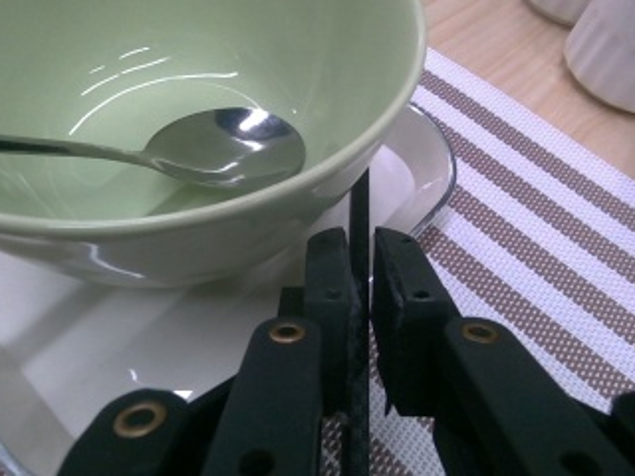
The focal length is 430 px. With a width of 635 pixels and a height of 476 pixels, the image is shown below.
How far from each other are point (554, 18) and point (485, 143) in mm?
110

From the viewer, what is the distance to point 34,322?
12.0cm

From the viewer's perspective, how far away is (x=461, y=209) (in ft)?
0.52

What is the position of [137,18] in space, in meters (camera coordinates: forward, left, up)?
(0.140, 0.059, 0.072)

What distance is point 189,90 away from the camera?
155mm

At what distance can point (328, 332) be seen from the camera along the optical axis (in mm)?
76

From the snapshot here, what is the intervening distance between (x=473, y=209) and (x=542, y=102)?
0.254 feet

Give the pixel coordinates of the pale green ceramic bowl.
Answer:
[195,110]

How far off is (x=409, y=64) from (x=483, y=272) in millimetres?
83

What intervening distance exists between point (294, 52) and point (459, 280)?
0.09 meters

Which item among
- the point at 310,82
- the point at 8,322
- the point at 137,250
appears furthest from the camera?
the point at 310,82

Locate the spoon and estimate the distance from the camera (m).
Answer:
(225, 147), 0.127 m

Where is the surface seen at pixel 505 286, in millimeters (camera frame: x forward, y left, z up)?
(144, -63, -16)

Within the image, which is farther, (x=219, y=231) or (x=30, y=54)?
(x=30, y=54)

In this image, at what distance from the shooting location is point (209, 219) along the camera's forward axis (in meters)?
0.07

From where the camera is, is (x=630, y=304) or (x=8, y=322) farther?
(x=630, y=304)

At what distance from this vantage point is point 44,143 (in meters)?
0.09

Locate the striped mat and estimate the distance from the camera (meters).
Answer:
(582,268), 0.152 meters

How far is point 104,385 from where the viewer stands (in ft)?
0.37

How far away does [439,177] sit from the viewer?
15.0 cm
